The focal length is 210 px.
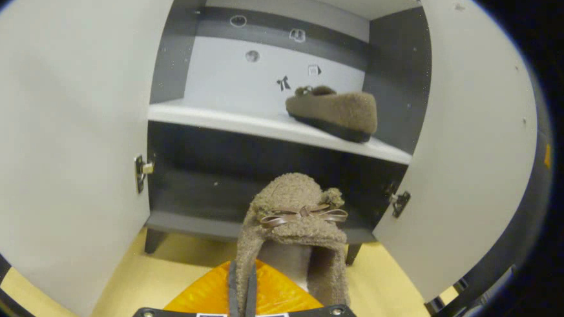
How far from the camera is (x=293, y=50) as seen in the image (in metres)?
0.494

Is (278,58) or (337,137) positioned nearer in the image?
(337,137)

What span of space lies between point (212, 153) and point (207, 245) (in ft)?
0.843

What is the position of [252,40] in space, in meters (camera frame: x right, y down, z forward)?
(-0.058, -0.357, 0.464)

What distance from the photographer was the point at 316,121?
0.343 metres

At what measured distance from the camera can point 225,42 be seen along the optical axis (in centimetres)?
45.2

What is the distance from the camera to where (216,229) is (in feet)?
1.007

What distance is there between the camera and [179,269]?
1.022 ft

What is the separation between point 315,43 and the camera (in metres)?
0.497

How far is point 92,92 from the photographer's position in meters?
0.122

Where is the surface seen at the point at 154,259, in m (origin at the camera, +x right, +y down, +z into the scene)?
(-0.245, 0.237, 0.313)

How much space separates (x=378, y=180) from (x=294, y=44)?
1.455 feet

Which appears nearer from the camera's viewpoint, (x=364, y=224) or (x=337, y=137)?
(x=337, y=137)

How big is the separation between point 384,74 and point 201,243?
26.27 inches

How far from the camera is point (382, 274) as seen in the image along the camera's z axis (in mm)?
447

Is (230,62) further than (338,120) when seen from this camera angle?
Yes

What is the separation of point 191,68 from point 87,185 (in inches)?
17.44

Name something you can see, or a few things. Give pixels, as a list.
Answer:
- open shoe cabinet (275, 120)
